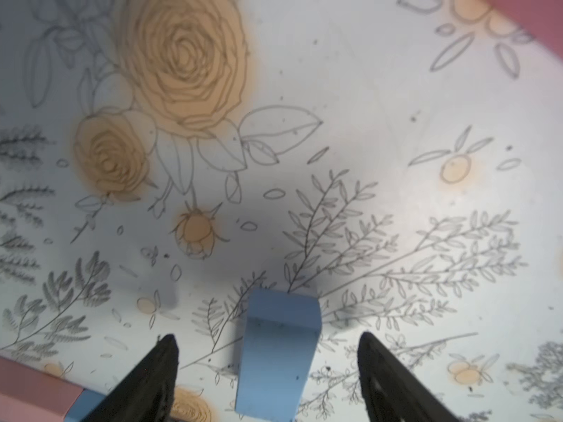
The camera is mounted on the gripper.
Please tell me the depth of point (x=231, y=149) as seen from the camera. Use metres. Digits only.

0.077

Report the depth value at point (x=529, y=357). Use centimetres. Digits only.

10.7

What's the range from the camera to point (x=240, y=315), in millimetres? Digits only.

106

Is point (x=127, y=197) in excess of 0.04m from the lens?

Yes

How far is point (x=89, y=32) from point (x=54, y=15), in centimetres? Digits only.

1.1

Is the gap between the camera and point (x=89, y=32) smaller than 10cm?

Yes

